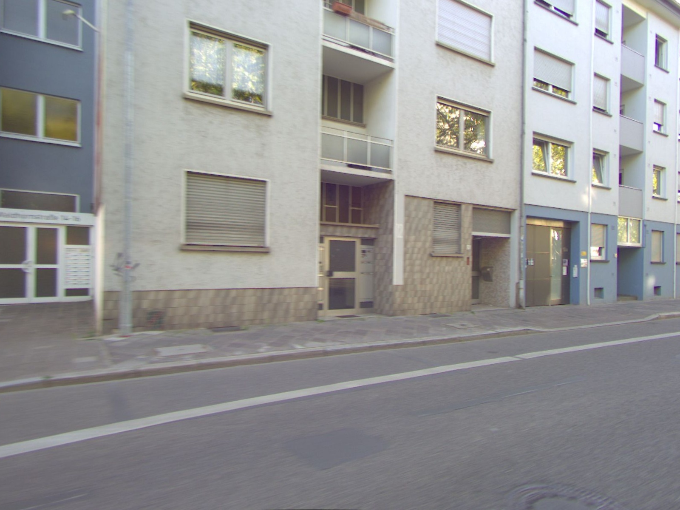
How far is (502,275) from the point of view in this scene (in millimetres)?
14288

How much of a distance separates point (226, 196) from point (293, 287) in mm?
2452

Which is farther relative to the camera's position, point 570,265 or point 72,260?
point 570,265

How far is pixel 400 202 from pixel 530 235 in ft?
20.7

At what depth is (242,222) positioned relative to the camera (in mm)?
8894

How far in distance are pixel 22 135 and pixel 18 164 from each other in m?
0.83

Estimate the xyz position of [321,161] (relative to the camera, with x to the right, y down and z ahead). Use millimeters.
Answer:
(-438, -2158, 10033)

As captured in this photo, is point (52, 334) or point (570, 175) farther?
point (570, 175)

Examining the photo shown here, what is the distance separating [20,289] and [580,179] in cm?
1875

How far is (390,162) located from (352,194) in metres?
1.82

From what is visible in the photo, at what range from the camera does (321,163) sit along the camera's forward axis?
9957mm

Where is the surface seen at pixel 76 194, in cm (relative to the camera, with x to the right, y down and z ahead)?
(-809, -178, 1244)

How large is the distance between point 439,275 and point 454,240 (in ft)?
4.03

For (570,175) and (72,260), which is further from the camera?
(570,175)

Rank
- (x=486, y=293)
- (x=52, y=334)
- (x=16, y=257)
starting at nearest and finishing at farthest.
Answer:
(x=52, y=334)
(x=16, y=257)
(x=486, y=293)

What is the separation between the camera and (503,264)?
46.9 ft

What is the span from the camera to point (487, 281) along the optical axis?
1479 centimetres

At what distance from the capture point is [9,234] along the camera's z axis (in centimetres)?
1058

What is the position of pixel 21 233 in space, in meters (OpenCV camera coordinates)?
(-8.51, -0.56, 10.73)

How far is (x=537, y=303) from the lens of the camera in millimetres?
14984

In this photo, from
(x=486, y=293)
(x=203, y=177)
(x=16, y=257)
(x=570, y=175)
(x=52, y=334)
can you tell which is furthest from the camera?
(x=570, y=175)

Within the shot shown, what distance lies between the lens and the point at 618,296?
18371 mm

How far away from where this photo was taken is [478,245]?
49.2 feet
